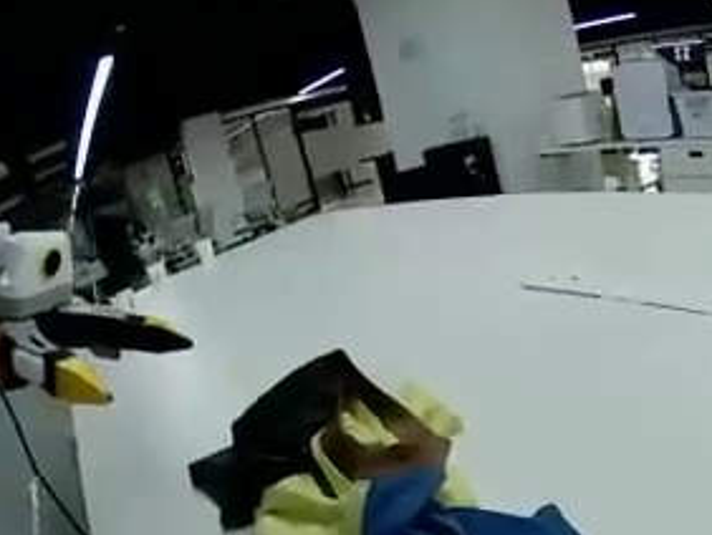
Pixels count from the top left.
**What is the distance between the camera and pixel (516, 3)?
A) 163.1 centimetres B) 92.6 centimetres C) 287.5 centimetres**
C

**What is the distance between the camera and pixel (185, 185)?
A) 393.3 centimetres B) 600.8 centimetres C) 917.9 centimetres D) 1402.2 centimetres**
B

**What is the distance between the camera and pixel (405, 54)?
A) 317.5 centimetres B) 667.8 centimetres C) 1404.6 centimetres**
A

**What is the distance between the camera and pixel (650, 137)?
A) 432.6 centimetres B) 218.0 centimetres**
B

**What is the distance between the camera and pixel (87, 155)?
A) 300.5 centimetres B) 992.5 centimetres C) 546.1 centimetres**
C

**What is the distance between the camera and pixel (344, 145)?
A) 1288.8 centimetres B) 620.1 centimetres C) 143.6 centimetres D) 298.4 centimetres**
B

